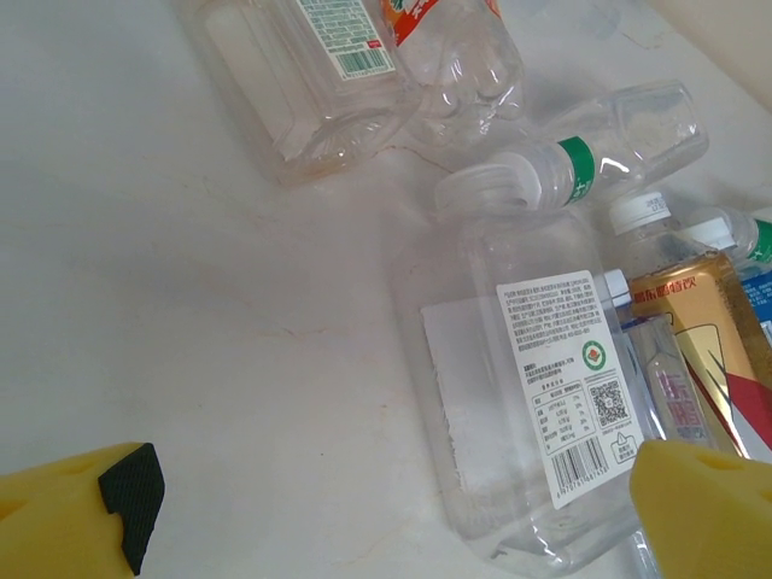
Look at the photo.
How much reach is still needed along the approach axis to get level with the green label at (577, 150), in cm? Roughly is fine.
Roughly 18 cm.

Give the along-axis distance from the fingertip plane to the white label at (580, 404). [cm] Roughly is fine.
Roughly 8 cm.

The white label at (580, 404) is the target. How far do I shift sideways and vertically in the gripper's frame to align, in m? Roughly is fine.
0.08 m right, then 0.05 m down.

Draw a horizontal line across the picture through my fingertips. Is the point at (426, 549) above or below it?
Below.

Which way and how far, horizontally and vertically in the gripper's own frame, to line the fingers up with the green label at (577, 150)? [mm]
94 mm right, then 32 mm up.

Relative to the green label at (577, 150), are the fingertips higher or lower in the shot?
Lower.

